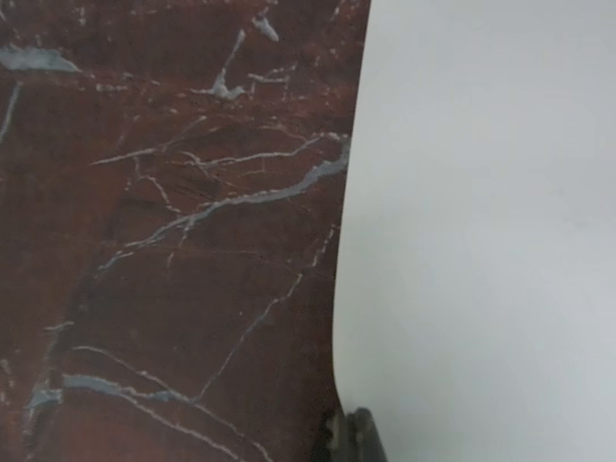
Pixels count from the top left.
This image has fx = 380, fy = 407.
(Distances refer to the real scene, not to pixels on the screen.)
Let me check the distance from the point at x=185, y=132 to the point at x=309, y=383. About 84 mm
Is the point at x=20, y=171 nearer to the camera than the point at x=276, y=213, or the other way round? The point at x=276, y=213
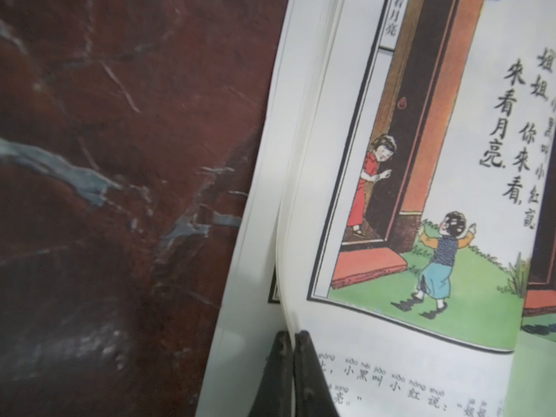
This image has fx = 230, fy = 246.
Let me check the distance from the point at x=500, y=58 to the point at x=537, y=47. About 19 mm
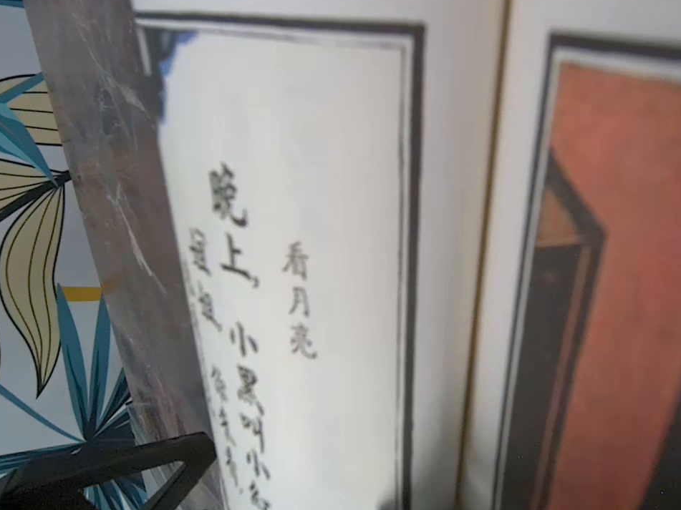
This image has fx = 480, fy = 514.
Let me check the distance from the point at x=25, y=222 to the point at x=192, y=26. About 551 mm
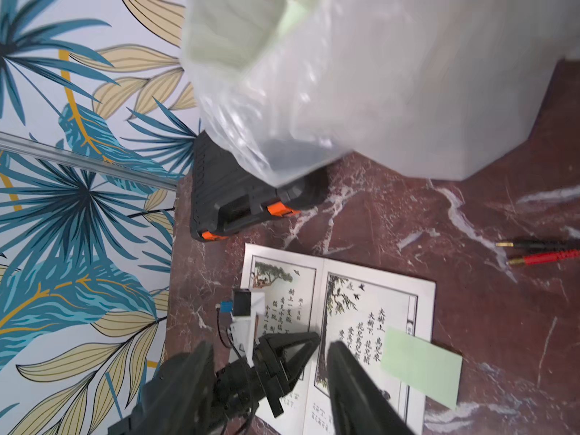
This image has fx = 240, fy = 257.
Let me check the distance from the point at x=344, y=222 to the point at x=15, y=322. About 818 mm
